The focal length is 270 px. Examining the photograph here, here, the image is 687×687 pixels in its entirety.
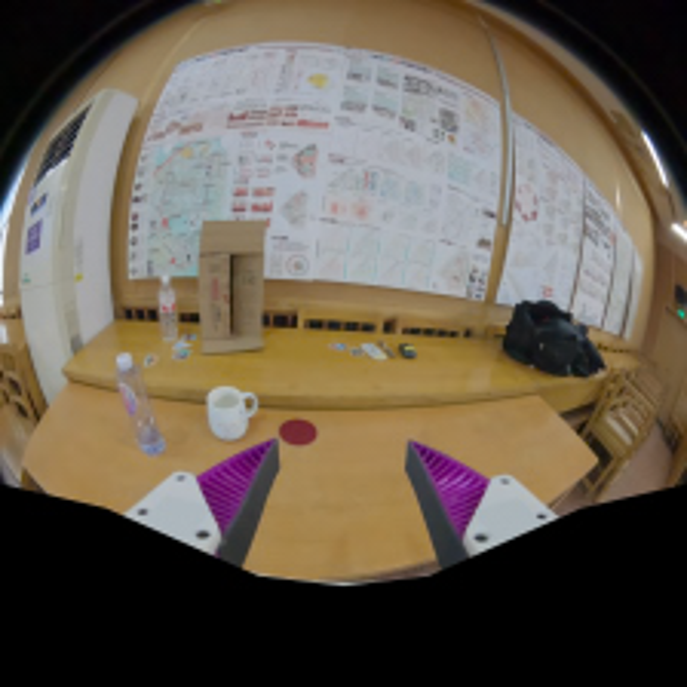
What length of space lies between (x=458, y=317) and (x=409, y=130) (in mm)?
897

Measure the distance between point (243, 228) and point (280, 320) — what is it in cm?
43.9

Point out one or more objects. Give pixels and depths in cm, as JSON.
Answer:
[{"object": "wooden table", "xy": [369, 461], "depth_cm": 54.6}, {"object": "wall", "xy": [338, 139], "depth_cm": 80.2}]

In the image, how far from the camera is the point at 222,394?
0.549 meters

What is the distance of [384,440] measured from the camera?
2.011 feet

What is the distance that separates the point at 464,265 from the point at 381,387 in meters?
0.740

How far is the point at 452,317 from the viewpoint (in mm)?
1209

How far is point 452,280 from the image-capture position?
112.0 centimetres

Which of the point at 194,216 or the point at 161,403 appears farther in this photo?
the point at 194,216

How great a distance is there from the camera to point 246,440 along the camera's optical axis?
1.794 feet

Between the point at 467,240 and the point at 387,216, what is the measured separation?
0.393 meters

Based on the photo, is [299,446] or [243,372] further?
[243,372]

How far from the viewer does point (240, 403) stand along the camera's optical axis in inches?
20.57

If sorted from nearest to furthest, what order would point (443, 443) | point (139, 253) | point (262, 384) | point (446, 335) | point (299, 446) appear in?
point (299, 446) → point (443, 443) → point (262, 384) → point (139, 253) → point (446, 335)

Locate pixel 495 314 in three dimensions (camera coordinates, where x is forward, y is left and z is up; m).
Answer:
(1.249, -0.797, 0.148)

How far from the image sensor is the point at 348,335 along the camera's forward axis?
1055 mm

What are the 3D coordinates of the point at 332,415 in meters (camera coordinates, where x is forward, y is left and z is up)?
(0.675, 0.029, -0.188)

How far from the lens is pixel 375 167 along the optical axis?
870mm
